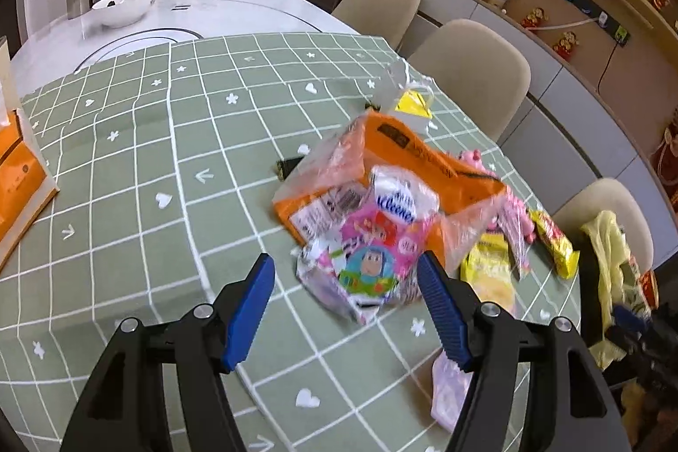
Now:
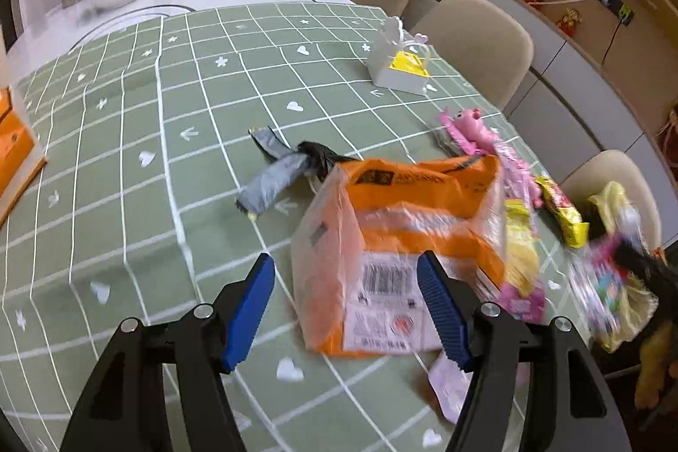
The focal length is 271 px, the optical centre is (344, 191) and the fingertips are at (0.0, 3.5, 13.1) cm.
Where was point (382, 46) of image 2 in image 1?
[389, 88]
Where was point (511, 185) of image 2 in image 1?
[505, 223]
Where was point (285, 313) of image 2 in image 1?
[303, 349]
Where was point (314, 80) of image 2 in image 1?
[322, 121]
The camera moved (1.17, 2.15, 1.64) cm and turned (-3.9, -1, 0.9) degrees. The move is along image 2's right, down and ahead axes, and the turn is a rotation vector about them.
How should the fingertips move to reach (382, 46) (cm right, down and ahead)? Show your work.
Match in image 1: (389, 88)
Lens distortion: too large to triangulate
Estimated depth ≈ 26.7 cm
Right of the camera ≈ 4.3 cm
Down from the camera ≈ -16.1 cm
From the fingertips = (right, down, depth) - fingertips = (4.3, -16.1, 26.7) - (0.0, 3.5, 13.1) = (4.3, -19.6, 13.6) cm
Would the fingertips close on that exact spot? no
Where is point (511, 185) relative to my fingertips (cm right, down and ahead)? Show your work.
Match in image 1: (505, 223)
Lens distortion: too large to triangulate
Estimated depth ≈ 23.5 cm
Right of the camera ≈ 16.8 cm
Down from the camera ≈ -0.6 cm
From the fingertips = (right, down, depth) - fingertips = (16.8, -0.6, 23.5) - (0.0, 3.5, 13.1) = (16.8, -4.1, 10.4) cm
Would the fingertips close on that exact spot? no
